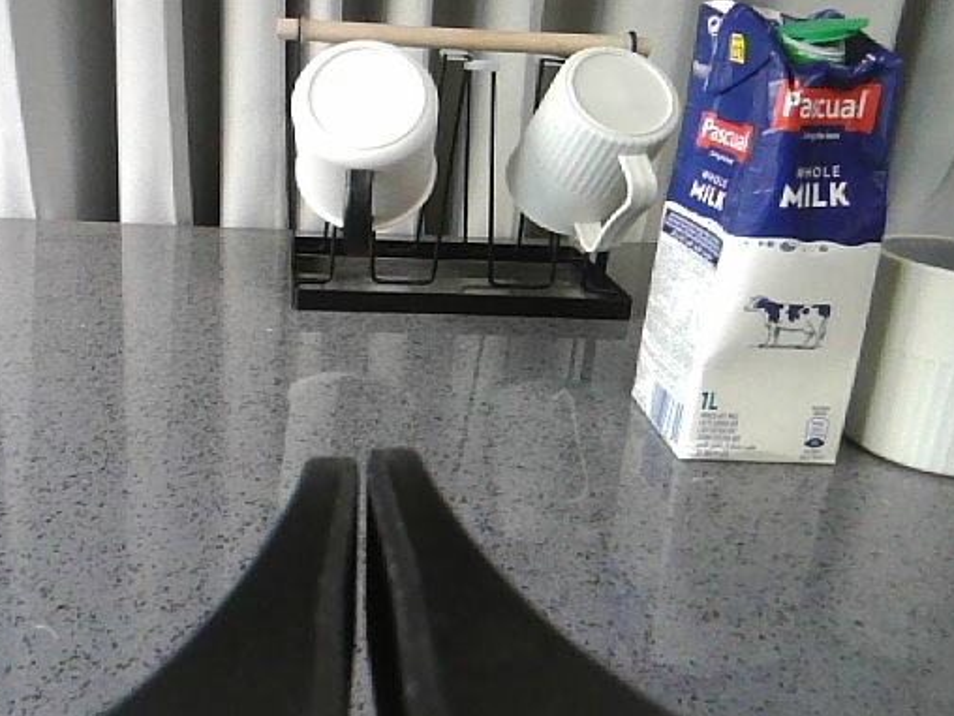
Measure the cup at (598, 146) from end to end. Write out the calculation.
Real span ≈ 11.7 cm
Edges: (551, 229), (647, 63)
Apparent span = √((647 - 551)² + (229 - 63)²) = 192 px
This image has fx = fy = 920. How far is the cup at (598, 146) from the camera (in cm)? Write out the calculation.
Distance from the camera = focal length · real span / apparent span = 920 · 11.7 / 192 = 56.1 cm
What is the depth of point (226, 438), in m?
0.43
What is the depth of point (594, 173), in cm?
55.3
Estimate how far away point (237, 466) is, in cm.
40.6
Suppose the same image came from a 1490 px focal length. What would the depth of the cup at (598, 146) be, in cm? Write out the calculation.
Distance from the camera = focal length · real span / apparent span = 1490 · 11.7 / 192 = 90.8 cm
